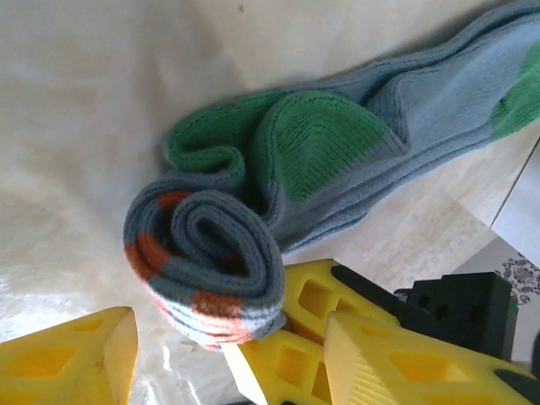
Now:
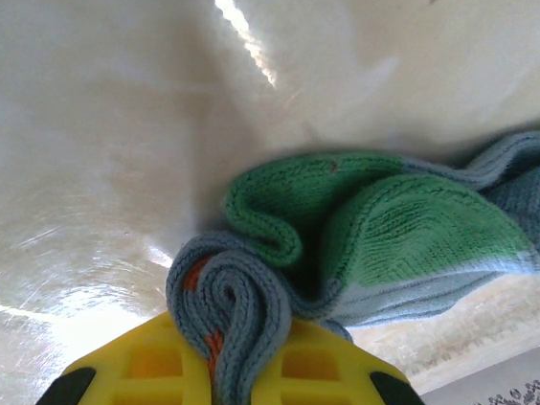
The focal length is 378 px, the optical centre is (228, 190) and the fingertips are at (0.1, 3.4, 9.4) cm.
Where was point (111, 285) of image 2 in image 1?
[35, 264]
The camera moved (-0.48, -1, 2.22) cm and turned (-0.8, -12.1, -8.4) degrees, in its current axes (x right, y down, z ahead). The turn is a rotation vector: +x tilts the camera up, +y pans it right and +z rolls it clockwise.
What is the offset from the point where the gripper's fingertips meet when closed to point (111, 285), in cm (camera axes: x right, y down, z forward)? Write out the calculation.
In image 1: (35, 264)
Lens distortion: small
With the camera's turn undone = (35, 264) rotated by (0.8, 12.1, 8.4) degrees = (120, 232)
Parallax in y = 232 - 285 = -53 px
Pixels from centre = 232 - 190 = 42 px
Depth = (focal length * move down - pixels from centre * move ahead) / parallax = (378 * (-1) - 42 * 2.22) / (-53) = (-378 - 93.24) / (-53) = -471.24 / (-53) = 8.9 cm
Right of the camera = (x - centre x) * depth / focal length = (111 - 228) * 8.9 / 378 = -2.8 cm
Down from the camera = (y - centre y) * depth / focal length = (285 - 190) * 8.9 / 378 = 2.2 cm
From the fingertips = (right, down, depth) - fingertips = (-2.8, 2.2, 8.9) - (0.1, 3.4, 9.4) = (-2.9, -1.2, -0.5) cm
Between the fingers? maybe
